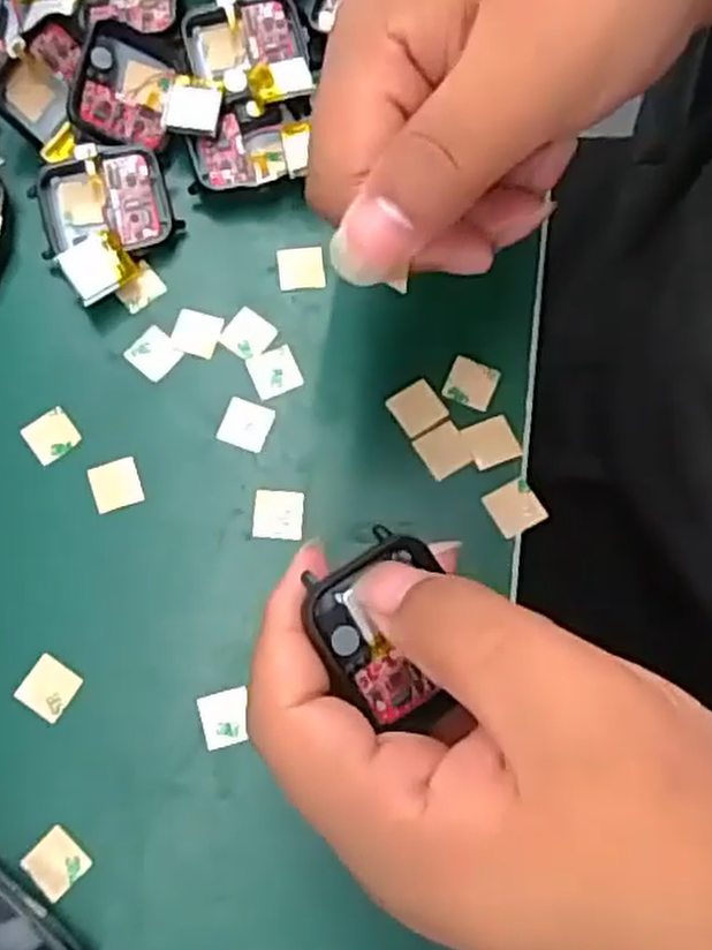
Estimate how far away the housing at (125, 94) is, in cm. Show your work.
Opposite edges: (126, 25), (102, 144)
True size ≈ 4.3 cm
Apparent size = √((126 - 102)² + (144 - 25)²) = 121 px
Focal length ≈ 880 px
Distance from the camera = focal length × true size / apparent size = 880 × 4.3 / 121 = 31.3 cm
